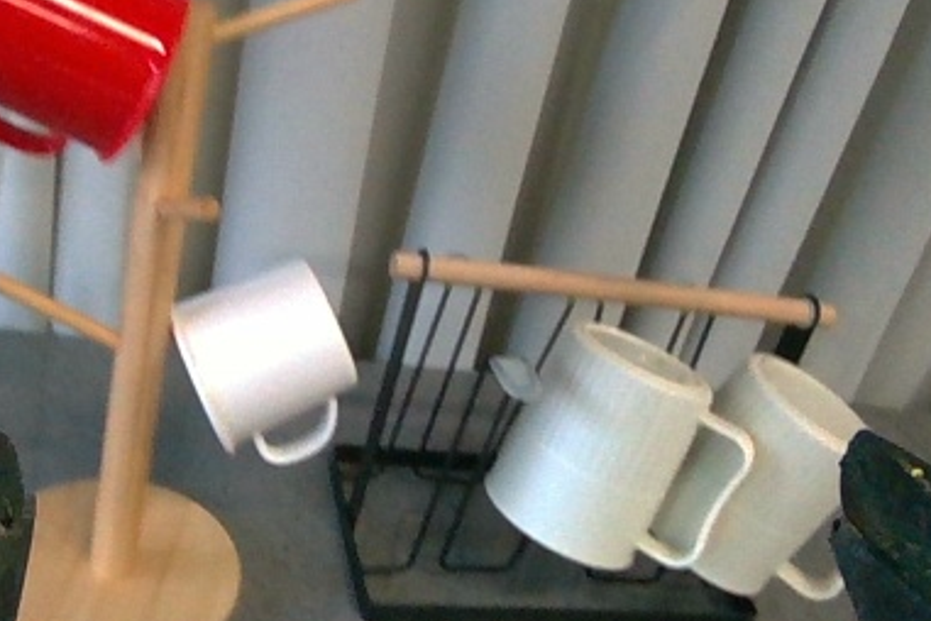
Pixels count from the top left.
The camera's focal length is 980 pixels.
Q: Left or right of the gripper: the wooden mug tree seen at (135, 568)?
A: For the wooden mug tree seen at (135, 568), it's left.
Q: Would you say the end effector should go up or down, in its camera view, to point directly at the wooden mug tree seen at (135, 568)?
A: Move the hand down.
Q: How much does the wrist need to advance for the fingertips to be even with the wooden mug tree seen at (135, 568) (cm)?
A: 25.9 cm forward.
